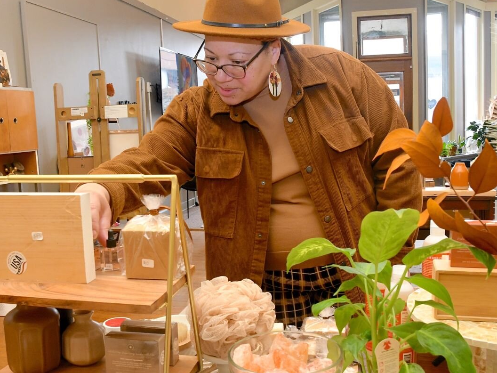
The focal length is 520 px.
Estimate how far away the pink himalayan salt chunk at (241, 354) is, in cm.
68.1
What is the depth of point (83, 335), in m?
1.12
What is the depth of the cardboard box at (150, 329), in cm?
110.1
